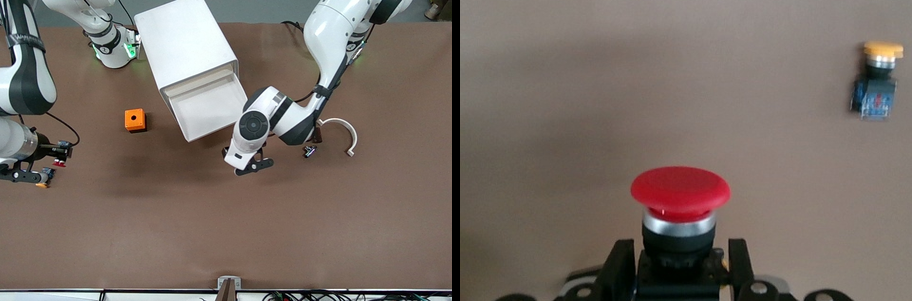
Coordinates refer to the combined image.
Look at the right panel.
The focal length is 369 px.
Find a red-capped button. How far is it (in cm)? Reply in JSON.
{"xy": [681, 192], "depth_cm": 13.7}
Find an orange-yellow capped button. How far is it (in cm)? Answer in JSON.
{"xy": [876, 80], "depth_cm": 38.9}
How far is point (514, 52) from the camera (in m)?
0.376
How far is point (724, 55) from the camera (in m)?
0.394
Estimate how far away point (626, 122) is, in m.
0.407
